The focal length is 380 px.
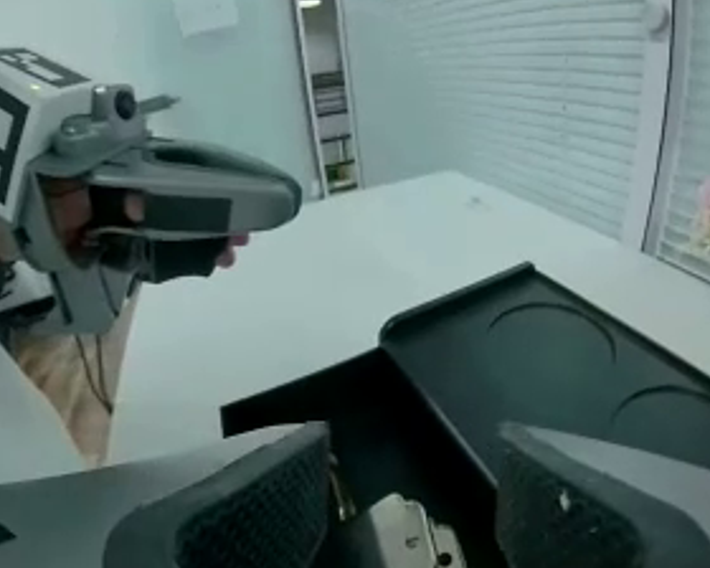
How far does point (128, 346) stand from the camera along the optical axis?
15.74 inches

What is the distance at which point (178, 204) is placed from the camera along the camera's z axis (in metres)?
0.17

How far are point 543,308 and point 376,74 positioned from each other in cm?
97.5

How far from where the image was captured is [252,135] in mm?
2001

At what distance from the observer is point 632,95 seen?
34.8 centimetres

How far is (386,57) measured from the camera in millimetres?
914

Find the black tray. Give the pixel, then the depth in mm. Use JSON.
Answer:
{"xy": [640, 422], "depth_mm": 164}

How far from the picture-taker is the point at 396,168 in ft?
3.46

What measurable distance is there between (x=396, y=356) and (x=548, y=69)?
48.6cm

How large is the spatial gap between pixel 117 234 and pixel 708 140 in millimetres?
532

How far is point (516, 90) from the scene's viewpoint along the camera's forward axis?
1.747 ft

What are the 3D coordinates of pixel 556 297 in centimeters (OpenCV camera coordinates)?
(14.5, 1.3, 25.4)

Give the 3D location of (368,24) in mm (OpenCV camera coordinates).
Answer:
(28, -745, 948)

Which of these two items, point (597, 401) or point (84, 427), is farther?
point (84, 427)

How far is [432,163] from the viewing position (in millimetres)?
862

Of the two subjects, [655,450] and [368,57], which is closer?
[655,450]

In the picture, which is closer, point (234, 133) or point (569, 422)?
point (569, 422)

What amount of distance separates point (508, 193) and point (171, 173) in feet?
1.82
